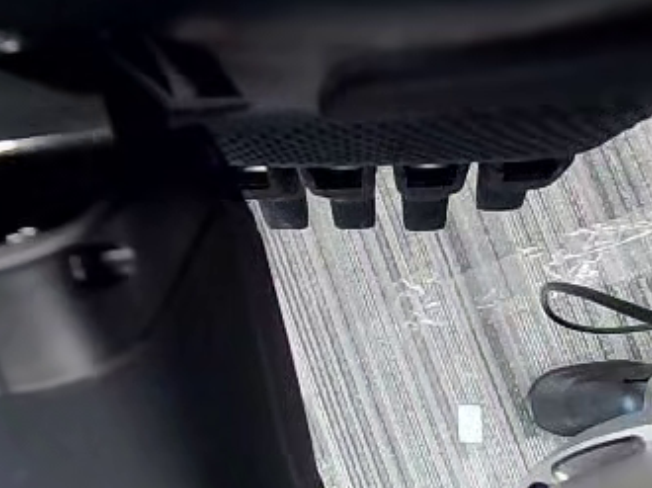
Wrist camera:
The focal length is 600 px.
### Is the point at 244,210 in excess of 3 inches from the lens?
No.

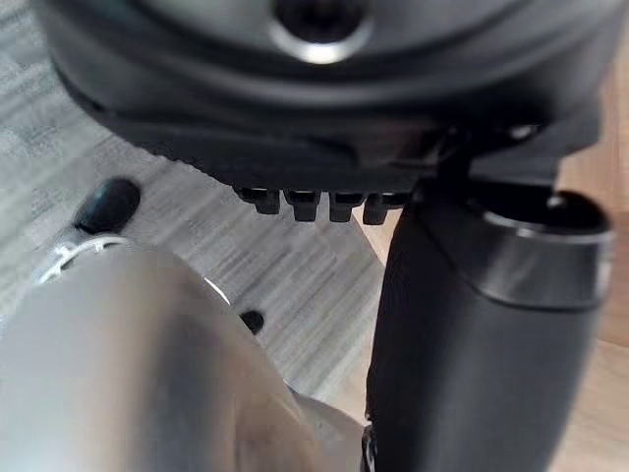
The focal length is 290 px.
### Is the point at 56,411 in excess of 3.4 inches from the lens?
Yes.

